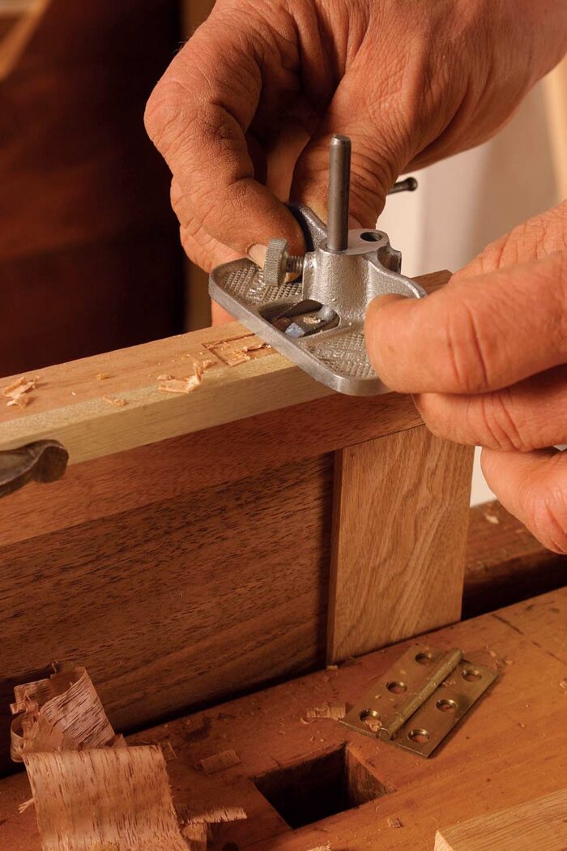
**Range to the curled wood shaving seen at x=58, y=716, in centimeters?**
The camera is 44.4 centimeters from the curled wood shaving seen at x=58, y=716.

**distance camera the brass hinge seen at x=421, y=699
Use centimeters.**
It's about 49.4 centimeters away.

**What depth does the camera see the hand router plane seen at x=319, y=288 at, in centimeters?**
Depth: 46.0 centimeters.

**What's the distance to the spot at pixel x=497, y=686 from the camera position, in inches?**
19.8 inches, roughly.

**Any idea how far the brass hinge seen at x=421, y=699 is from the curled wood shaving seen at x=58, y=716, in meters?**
Somewhere around 0.119 meters.

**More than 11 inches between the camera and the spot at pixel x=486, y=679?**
yes

